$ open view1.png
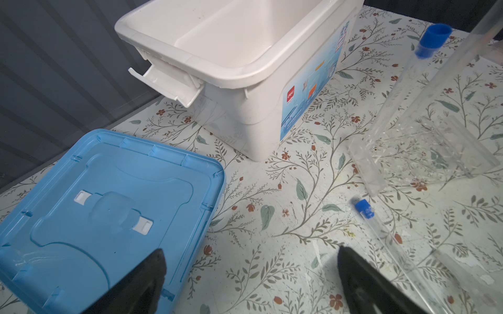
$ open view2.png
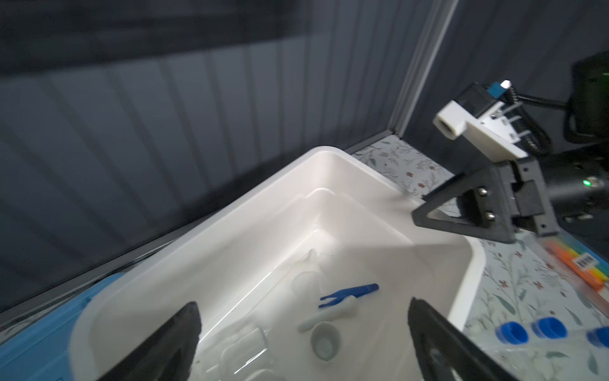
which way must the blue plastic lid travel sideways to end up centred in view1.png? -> Left.
